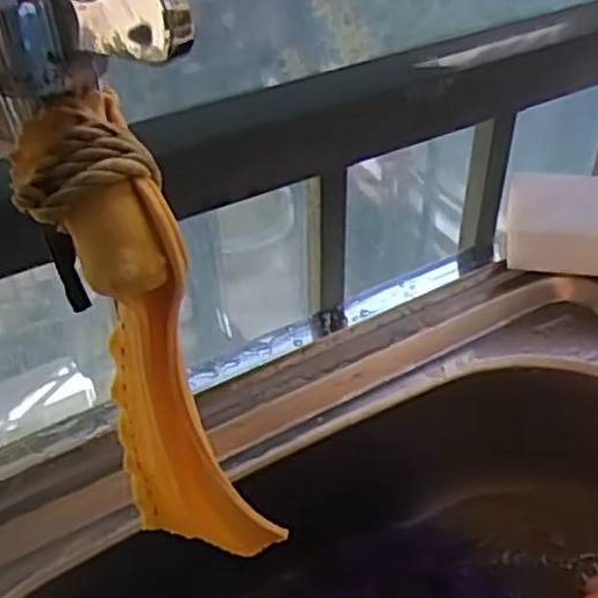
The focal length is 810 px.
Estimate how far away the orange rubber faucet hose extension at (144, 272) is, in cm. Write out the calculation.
Endpoints: (57, 98), (240, 556)
Real size ≈ 13.2 cm
Size in pixels = sqrt((240 - 57)^2 + (556 - 98)^2) = 493 px
Depth = focal length * real size / size in pixels = 810 * 13.2 / 493 = 21.7 cm
